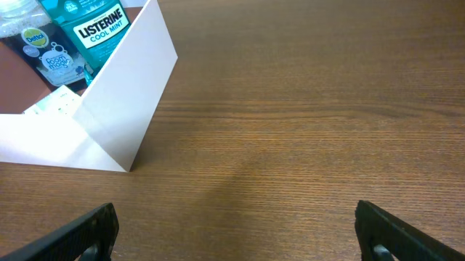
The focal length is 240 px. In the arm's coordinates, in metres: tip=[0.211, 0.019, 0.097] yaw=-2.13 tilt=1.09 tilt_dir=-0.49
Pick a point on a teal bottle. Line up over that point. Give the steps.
Teal bottle: pixel (92, 20)
Going straight down, the gripper lands at: (248, 260)
Error right in the image: about -0.149 m
Error up in the image: about 0.209 m
Image right, in the arm's axes = (cos(yaw), sin(yaw)) = (cos(-2.13), sin(-2.13)) = (-0.531, -0.848)
Image up, in the arm's axes = (-sin(yaw), cos(yaw)) = (0.848, -0.531)
Move = error right * image right + error up * image up = -0.149 * (-0.531, -0.848) + 0.209 * (0.848, -0.531) = (0.256, 0.015) m
New position = tip + move = (0.211, 0.019) + (0.256, 0.015) = (0.467, 0.034) m
Length of the move = sqrt(0.256^2 + 0.015^2) = 0.256 m
Lined up before the move (within 0.02 m)? 0.256 >= 0.02, so no
